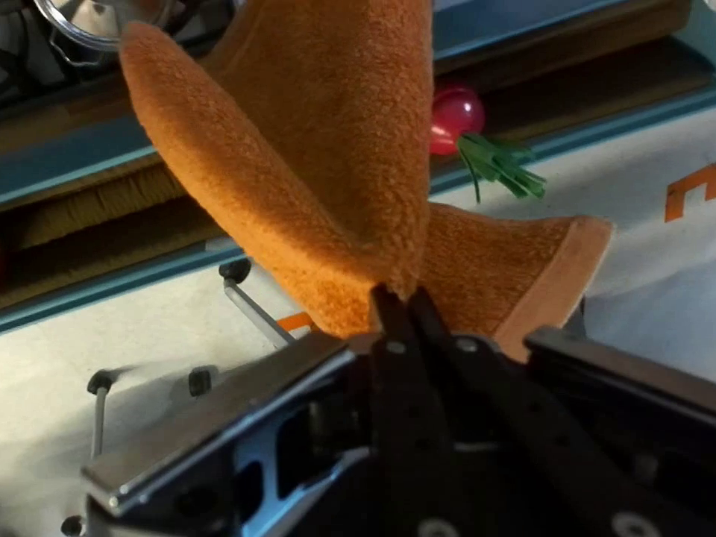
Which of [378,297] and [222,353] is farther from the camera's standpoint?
[222,353]

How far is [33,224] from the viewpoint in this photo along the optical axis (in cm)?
38.4

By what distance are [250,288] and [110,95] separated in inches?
36.56

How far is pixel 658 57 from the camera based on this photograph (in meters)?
0.420

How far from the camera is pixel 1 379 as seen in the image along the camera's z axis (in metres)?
1.315

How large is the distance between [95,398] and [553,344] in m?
1.543

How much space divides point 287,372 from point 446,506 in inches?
1.86

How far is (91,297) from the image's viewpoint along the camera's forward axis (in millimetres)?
377

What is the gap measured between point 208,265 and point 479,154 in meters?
0.197

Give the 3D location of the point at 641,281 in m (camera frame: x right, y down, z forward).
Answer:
(0.801, 0.037, 1.617)

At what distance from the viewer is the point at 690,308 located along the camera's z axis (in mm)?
1723

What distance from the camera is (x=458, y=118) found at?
1.202ft

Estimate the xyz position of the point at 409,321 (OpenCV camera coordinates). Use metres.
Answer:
(0.013, 0.013, 0.141)

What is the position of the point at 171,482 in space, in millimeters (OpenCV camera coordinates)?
(-29, 33, 83)

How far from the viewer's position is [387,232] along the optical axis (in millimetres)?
170

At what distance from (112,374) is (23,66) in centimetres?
114.6

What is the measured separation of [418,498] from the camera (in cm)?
7.5

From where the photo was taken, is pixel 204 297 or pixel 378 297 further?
pixel 204 297

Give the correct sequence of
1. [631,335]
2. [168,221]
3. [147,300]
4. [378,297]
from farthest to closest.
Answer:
1. [631,335]
2. [147,300]
3. [168,221]
4. [378,297]

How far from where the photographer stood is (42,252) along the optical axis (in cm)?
39.0

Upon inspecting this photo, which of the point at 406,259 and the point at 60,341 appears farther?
the point at 60,341

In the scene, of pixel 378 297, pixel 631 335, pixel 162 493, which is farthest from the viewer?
pixel 631 335

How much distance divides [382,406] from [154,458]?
3.9 cm
